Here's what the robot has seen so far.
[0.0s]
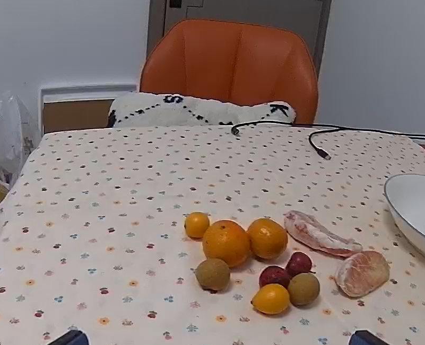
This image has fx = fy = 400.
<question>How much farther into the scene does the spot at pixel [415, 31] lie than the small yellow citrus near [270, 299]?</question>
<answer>3.3 ft</answer>
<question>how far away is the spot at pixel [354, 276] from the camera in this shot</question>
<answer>1.0 ft</answer>
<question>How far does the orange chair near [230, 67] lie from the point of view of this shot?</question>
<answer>3.6 ft</answer>
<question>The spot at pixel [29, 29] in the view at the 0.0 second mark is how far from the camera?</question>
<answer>5.1 ft</answer>
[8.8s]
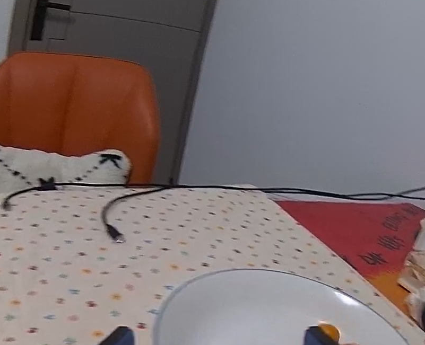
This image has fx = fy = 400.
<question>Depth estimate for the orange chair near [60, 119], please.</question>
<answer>2.9 ft</answer>
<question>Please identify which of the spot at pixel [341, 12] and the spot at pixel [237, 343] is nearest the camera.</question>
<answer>The spot at pixel [237, 343]</answer>
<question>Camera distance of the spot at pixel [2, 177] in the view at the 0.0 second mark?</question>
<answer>4.9 ft</answer>
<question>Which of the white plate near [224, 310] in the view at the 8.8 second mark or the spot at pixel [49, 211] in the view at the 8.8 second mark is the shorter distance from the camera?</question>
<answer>The white plate near [224, 310] in the view at the 8.8 second mark</answer>
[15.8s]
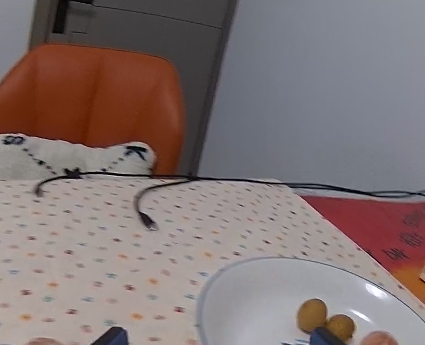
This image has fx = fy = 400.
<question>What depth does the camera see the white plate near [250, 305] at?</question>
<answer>1.0 ft</answer>
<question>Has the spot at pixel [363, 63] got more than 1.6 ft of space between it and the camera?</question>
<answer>Yes</answer>
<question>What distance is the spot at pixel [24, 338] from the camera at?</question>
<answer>0.8 ft</answer>
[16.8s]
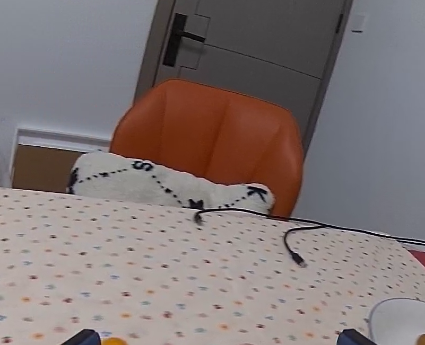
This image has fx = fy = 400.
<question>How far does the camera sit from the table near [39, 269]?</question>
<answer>1.1 ft</answer>
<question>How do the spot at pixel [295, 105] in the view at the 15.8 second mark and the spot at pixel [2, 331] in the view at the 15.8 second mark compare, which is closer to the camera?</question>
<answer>The spot at pixel [2, 331] in the view at the 15.8 second mark</answer>
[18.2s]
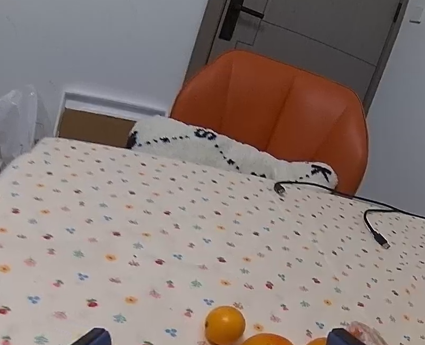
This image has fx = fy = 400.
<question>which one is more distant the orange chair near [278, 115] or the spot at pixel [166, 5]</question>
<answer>The spot at pixel [166, 5]</answer>
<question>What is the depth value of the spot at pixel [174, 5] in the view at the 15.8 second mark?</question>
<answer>5.4 ft</answer>
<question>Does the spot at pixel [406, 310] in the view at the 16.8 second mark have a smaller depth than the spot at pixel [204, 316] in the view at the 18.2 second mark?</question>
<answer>No</answer>
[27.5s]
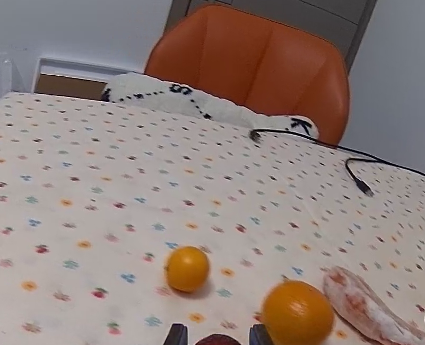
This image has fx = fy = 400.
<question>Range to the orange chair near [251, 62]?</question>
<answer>3.1 ft</answer>
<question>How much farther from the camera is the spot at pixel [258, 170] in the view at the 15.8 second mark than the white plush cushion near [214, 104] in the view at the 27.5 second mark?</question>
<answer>2.3 ft</answer>
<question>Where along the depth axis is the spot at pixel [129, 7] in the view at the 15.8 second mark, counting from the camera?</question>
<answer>5.1 ft</answer>
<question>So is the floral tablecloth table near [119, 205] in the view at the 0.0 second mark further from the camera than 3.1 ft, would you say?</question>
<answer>No</answer>
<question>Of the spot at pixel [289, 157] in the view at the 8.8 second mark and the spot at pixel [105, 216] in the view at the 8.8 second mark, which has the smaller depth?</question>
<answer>The spot at pixel [105, 216] in the view at the 8.8 second mark</answer>
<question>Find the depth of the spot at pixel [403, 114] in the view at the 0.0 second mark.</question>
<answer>4.6 ft</answer>
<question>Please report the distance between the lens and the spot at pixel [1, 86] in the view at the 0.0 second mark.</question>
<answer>5.3 ft</answer>
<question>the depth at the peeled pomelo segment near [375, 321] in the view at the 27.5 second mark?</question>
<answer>0.7 ft</answer>
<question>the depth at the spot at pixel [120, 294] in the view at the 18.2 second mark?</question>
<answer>0.8 ft</answer>
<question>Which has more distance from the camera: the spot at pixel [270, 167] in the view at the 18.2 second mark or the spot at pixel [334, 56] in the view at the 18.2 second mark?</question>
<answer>The spot at pixel [334, 56] in the view at the 18.2 second mark</answer>
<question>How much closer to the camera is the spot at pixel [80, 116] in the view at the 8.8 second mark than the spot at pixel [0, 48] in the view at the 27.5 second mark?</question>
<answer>1.8 ft</answer>
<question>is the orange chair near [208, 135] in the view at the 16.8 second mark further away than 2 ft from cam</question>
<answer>Yes</answer>
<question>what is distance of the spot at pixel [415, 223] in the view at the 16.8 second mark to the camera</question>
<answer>3.9 ft</answer>
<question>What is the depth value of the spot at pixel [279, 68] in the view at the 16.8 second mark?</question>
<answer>5.9 ft</answer>
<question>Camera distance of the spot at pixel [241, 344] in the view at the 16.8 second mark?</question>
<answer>1.0 ft</answer>
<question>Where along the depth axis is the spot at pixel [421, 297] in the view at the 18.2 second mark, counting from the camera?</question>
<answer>1.2 ft</answer>
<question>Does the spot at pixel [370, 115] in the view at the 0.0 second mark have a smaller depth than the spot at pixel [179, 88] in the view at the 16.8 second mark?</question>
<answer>No</answer>
